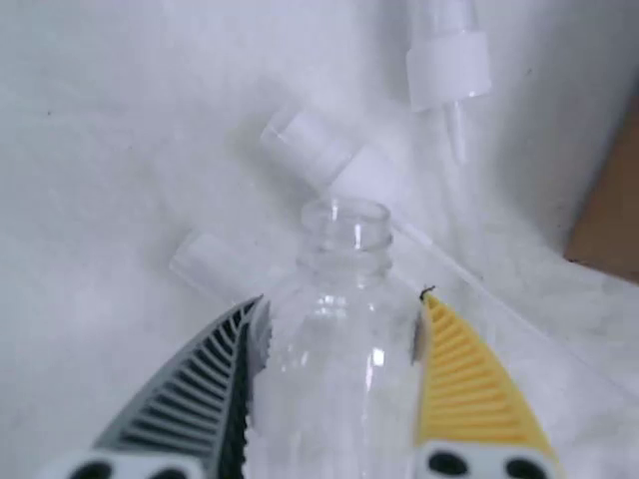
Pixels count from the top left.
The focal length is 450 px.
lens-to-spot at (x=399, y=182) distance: 0.142 m
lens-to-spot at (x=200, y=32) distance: 0.136 m
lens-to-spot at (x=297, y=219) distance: 0.143 m
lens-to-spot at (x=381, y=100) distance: 0.139 m
